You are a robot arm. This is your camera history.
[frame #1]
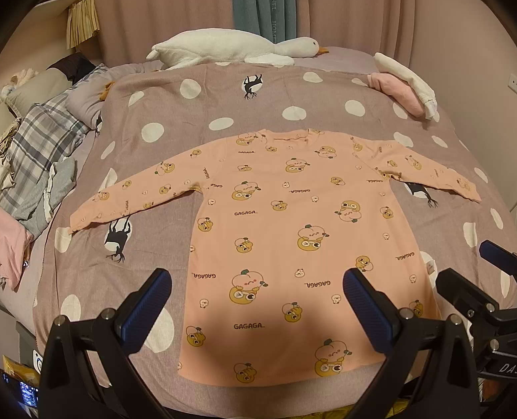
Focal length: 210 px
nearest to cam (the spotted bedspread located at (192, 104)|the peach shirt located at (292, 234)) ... the peach shirt
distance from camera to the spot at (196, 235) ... 292mm
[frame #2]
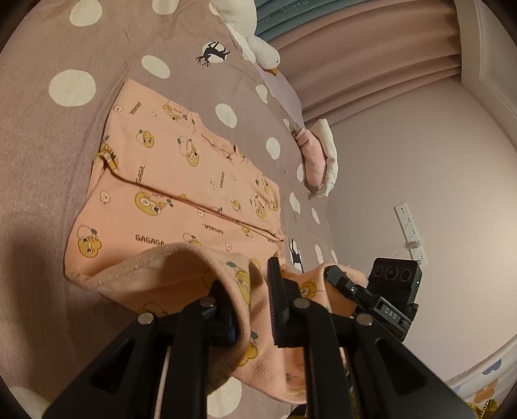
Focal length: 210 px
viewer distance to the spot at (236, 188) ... 335mm
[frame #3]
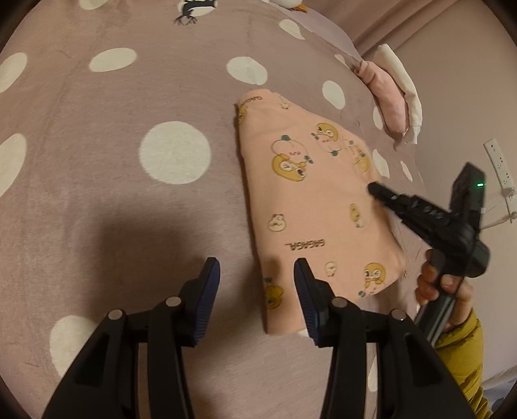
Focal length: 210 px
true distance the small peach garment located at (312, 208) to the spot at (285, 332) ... 108mm
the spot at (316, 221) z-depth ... 175mm
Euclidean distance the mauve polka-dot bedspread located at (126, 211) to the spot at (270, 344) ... 150mm
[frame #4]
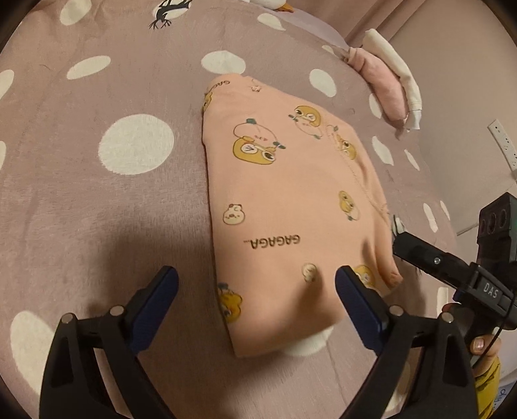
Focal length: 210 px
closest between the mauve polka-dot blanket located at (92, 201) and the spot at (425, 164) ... the mauve polka-dot blanket located at (92, 201)
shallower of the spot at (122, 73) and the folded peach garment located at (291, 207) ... the folded peach garment located at (291, 207)
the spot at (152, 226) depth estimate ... 118mm
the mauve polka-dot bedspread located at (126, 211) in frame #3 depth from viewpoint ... 126mm
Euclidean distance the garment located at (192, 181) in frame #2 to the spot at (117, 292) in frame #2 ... 183mm
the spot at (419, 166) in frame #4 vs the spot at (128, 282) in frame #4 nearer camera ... the spot at (128, 282) in frame #4
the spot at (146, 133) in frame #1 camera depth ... 474mm
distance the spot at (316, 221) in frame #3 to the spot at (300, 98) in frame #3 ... 229mm
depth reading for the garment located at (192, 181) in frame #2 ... 252mm
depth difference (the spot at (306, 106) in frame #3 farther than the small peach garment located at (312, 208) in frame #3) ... 122mm
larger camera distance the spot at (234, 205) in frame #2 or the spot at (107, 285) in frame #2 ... the spot at (234, 205) in frame #2
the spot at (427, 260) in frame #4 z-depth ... 105mm
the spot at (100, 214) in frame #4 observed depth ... 104mm
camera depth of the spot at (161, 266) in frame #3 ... 126mm
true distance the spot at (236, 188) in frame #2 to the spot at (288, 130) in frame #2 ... 426mm
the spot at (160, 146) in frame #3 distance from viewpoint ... 159mm
